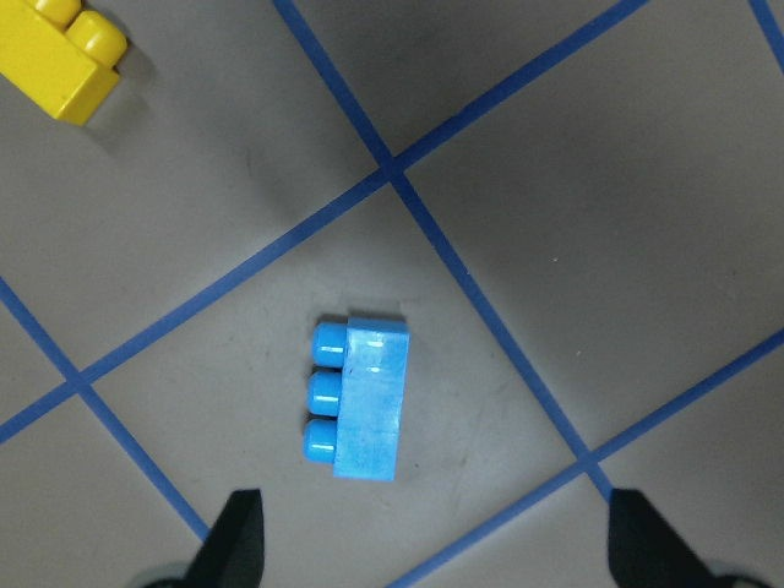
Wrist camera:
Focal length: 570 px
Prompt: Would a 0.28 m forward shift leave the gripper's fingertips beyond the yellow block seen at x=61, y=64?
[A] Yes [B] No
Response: [A] Yes

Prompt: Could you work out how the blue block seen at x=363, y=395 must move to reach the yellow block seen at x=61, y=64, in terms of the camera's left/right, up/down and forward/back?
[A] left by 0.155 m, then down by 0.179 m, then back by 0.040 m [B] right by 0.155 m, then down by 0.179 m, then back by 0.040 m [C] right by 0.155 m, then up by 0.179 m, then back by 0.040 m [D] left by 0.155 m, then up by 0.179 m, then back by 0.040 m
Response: [D] left by 0.155 m, then up by 0.179 m, then back by 0.040 m

